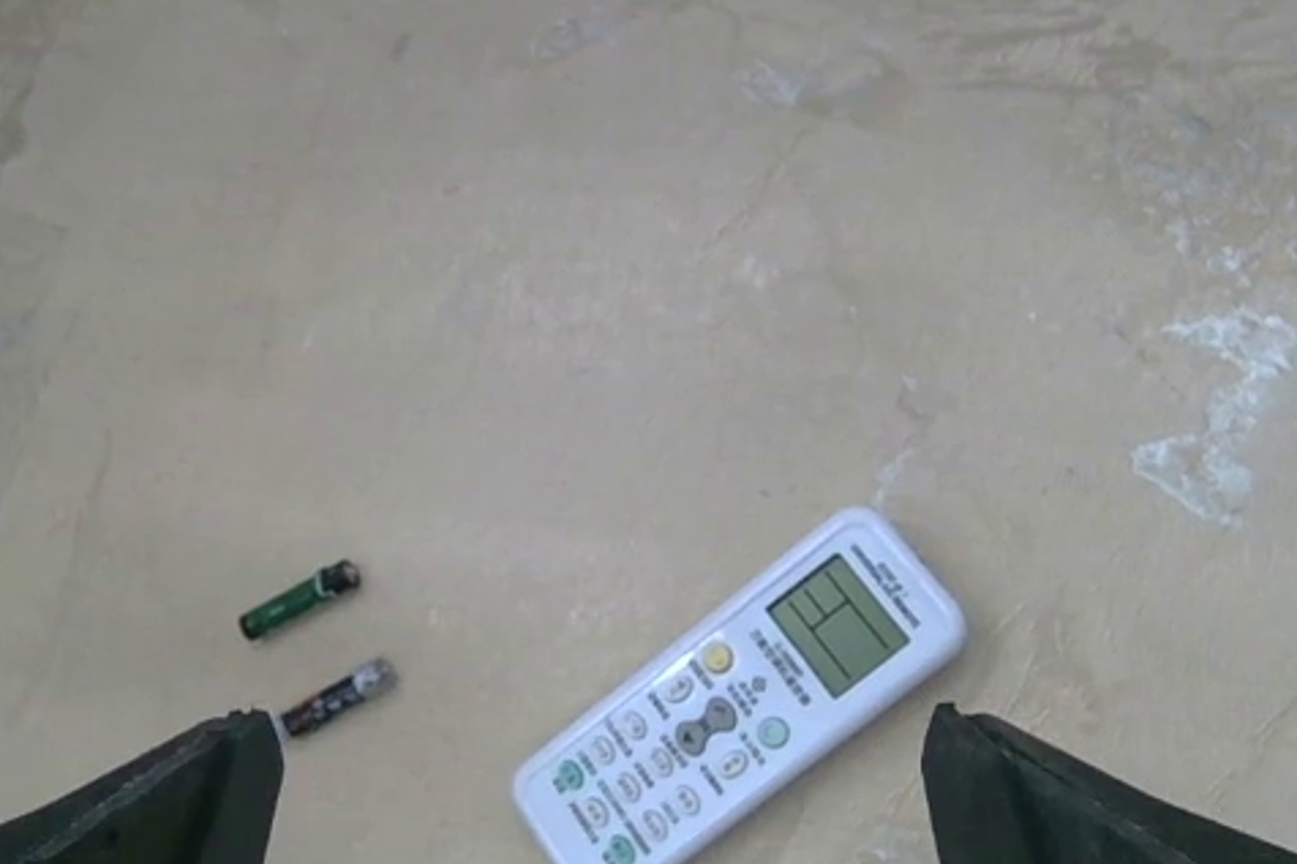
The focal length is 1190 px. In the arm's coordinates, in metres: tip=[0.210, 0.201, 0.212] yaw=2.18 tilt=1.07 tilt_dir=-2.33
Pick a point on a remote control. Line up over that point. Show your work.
Remote control: at (739, 704)
Spot straight below the gripper: (854, 757)
Gap right in the picture ≈ -0.027 m
Gap up in the picture ≈ 0.014 m
Picture right, in the arm's axes = (cos(yaw), sin(yaw)) = (cos(2.18), sin(2.18)) = (-0.572, 0.820)
Picture up, in the arm's axes = (-sin(yaw), cos(yaw)) = (-0.820, -0.572)
Move = gap right × picture right + gap up × picture up = -0.027 × (-0.572, 0.820) + 0.014 × (-0.820, -0.572) = (0.004, -0.030) m
Goal = tip + move = (0.210, 0.201) + (0.004, -0.030) = (0.214, 0.171) m
Distance to move = √(0.004² + (-0.030)²) = 0.030 m
Lined up before moving (within 0.02 m)? 0.030 ≥ 0.02, so no
